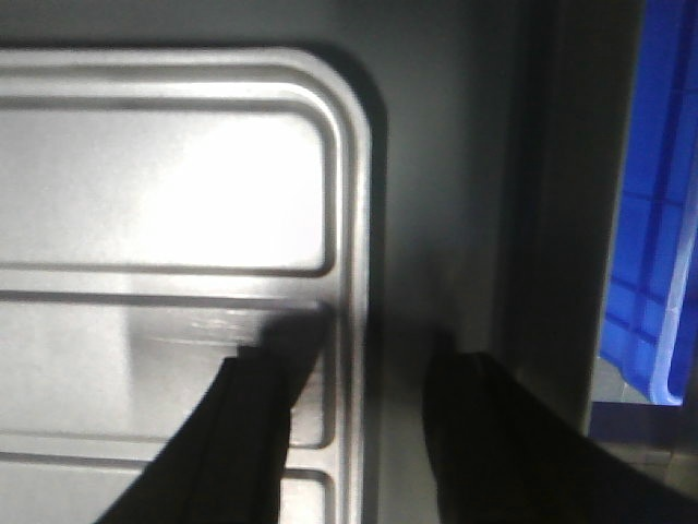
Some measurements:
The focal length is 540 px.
Work out how far the spot at pixel (329,204) is from the camera's viewpoint. Round it. Say it as you would aloud. five inches
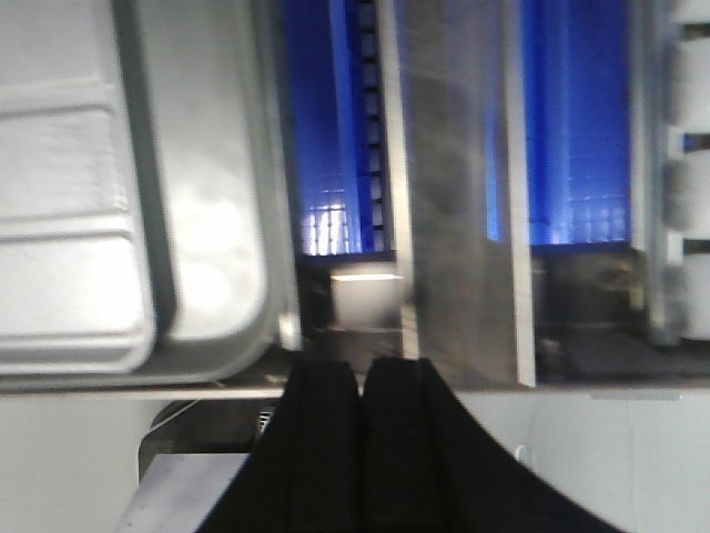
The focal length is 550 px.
Work out how far the spot at pixel (103,333) is from the camera's viewpoint. Round it. Say it as you would aloud. seven inches
